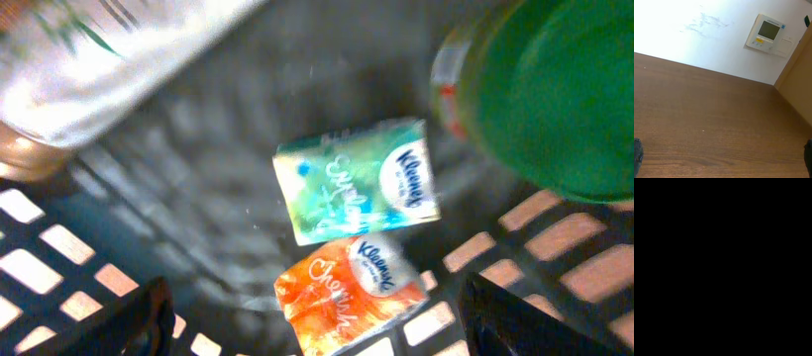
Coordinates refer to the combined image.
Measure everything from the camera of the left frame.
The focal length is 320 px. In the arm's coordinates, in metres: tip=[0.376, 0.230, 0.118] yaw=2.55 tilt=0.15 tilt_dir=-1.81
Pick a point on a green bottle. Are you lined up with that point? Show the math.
Green bottle: at (555, 89)
Spot straight below the gripper: (323, 204)
Offset right in the picture ≈ 0.063 m
Offset up in the picture ≈ 0.058 m
Picture right, in the arm's axes = (cos(yaw), sin(yaw)) = (cos(2.55), sin(2.55)) = (-0.830, 0.558)
Picture up, in the arm's axes = (-sin(yaw), cos(yaw)) = (-0.558, -0.830)
Move = offset right * picture right + offset up * picture up = 0.063 * (-0.830, 0.558) + 0.058 * (-0.558, -0.830) = (-0.085, -0.013) m
Target = tip + move = (0.376, 0.230) + (-0.085, -0.013) = (0.291, 0.217) m
Distance to move = sqrt((-0.085)^2 + (-0.013)^2) = 0.086 m
Lined up (within 0.02 m)? 0.086 >= 0.02, so no
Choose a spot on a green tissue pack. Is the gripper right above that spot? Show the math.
Green tissue pack: at (357, 193)
Spot straight below the gripper: (323, 204)
Offset right in the picture ≈ 0.016 m
Offset up in the picture ≈ 0.006 m
Picture right, in the arm's axes = (cos(yaw), sin(yaw)) = (cos(2.55), sin(2.55)) = (-0.830, 0.558)
Picture up, in the arm's axes = (-sin(yaw), cos(yaw)) = (-0.558, -0.830)
Move = offset right * picture right + offset up * picture up = 0.016 * (-0.830, 0.558) + 0.006 * (-0.558, -0.830) = (-0.017, 0.004) m
Target = tip + move = (0.376, 0.230) + (-0.017, 0.004) = (0.359, 0.234) m
Distance to move = sqrt((-0.017)^2 + 0.004^2) = 0.017 m
Lined up (within 0.02 m)? 0.017 < 0.02, so yes
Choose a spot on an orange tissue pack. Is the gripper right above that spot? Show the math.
Orange tissue pack: at (346, 290)
Spot straight below the gripper: (323, 204)
Offset right in the picture ≈ 0.013 m
Offset up in the picture ≈ -0.049 m
Picture right, in the arm's axes = (cos(yaw), sin(yaw)) = (cos(2.55), sin(2.55)) = (-0.830, 0.558)
Picture up, in the arm's axes = (-sin(yaw), cos(yaw)) = (-0.558, -0.830)
Move = offset right * picture right + offset up * picture up = 0.013 * (-0.830, 0.558) + (-0.049) * (-0.558, -0.830) = (0.017, 0.048) m
Target = tip + move = (0.376, 0.230) + (0.017, 0.048) = (0.393, 0.278) m
Distance to move = sqrt(0.017^2 + 0.048^2) = 0.051 m
Lined up (within 0.02 m)? 0.051 >= 0.02, so no
